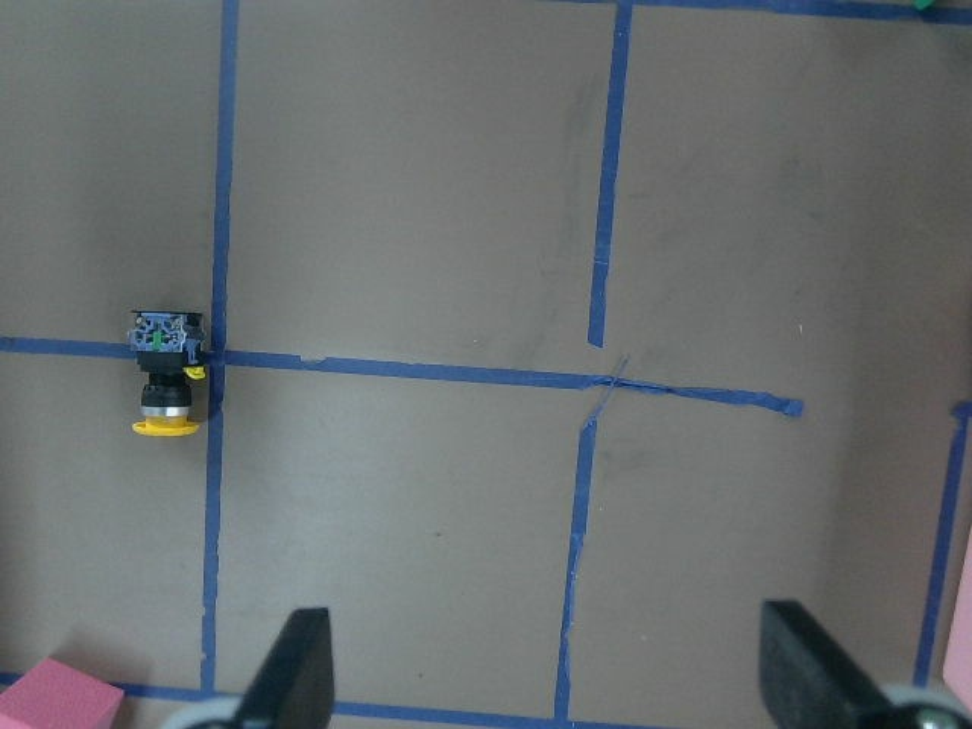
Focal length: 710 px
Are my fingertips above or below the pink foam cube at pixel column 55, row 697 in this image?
Above
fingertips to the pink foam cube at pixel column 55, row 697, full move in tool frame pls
Left by 30 centimetres, down by 19 centimetres, forward by 28 centimetres
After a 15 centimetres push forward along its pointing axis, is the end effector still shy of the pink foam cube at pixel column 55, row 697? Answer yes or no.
Yes
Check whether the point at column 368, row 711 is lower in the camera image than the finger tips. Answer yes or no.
Yes
